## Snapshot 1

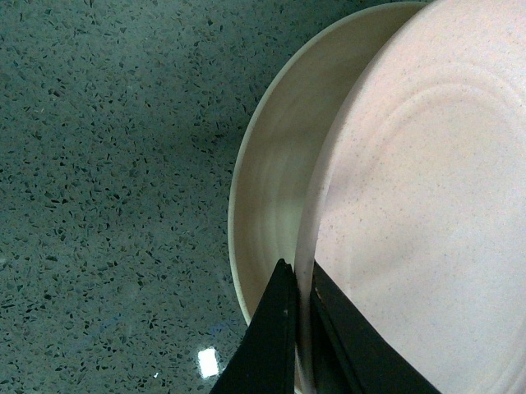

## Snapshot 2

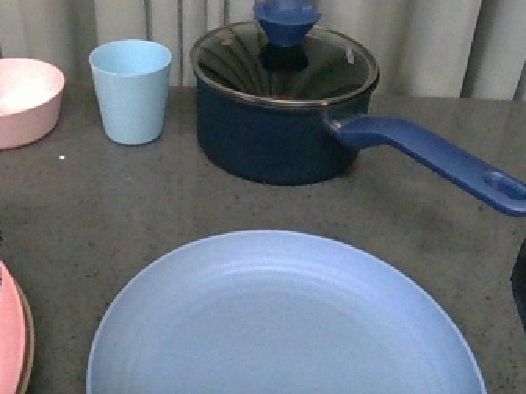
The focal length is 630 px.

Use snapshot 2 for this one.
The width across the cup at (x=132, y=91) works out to 67 mm.
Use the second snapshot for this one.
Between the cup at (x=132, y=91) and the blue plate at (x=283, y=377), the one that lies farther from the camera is the cup.
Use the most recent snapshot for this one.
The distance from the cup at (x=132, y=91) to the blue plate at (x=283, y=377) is 289 mm.
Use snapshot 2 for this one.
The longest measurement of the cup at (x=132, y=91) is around 109 mm.
